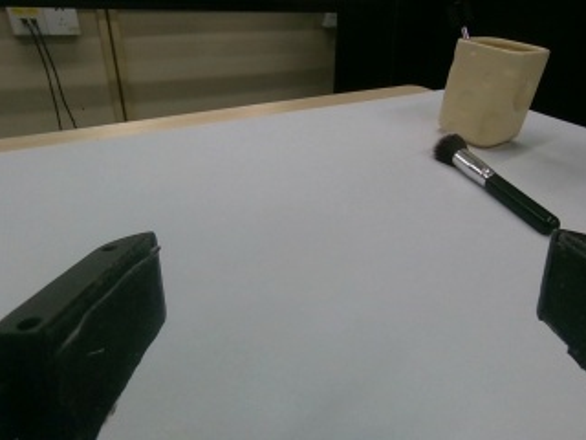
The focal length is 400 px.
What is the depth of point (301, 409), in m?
0.181
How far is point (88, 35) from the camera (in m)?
1.264
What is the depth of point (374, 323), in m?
0.228
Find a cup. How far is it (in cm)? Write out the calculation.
Location: (499, 65)
Edges: (447, 79), (530, 102)
Size in pixels = √((530 − 447)² + (102 − 79)²) = 86 px
Actual size ≈ 9.6 cm
Distance = focal length × actual size ÷ size in pixels = 400 × 9.6 ÷ 86 = 44.7 cm
